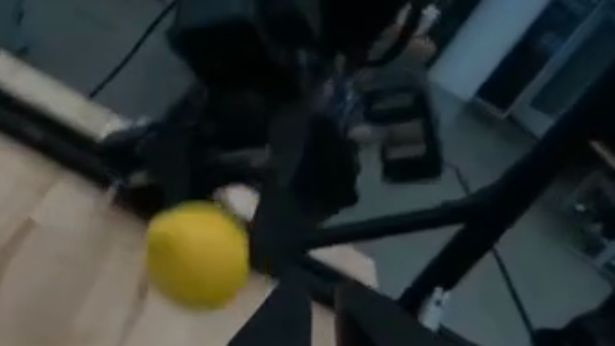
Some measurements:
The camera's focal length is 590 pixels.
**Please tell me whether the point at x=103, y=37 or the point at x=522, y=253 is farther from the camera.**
the point at x=522, y=253

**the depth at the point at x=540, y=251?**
about 4.26 metres

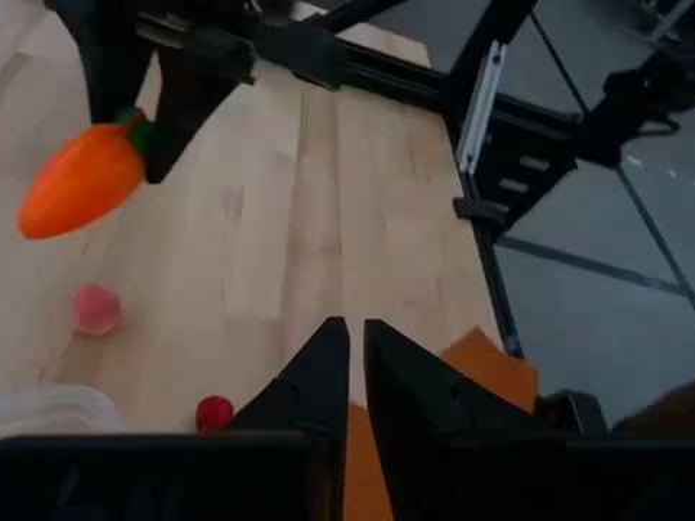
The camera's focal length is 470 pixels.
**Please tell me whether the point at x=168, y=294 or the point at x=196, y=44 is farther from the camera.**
the point at x=168, y=294

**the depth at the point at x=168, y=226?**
about 0.37 metres

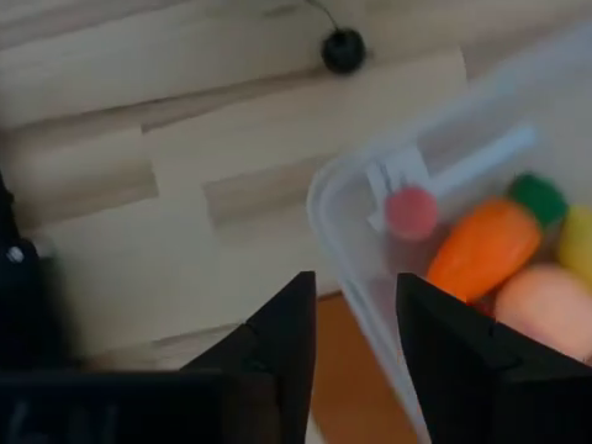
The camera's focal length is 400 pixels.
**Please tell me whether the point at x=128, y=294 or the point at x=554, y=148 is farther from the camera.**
the point at x=128, y=294

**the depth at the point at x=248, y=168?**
about 0.26 metres

